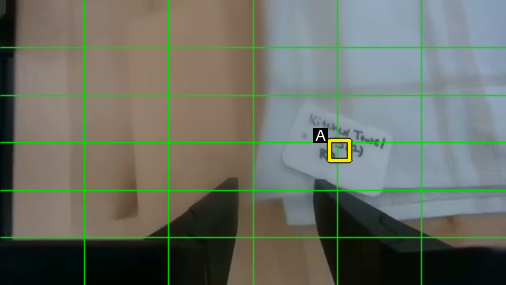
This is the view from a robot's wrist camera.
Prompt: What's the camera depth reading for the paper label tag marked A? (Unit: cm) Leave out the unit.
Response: 13.1

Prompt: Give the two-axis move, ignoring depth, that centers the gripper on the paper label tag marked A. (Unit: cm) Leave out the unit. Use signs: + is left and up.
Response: [-3.3, 0.6]

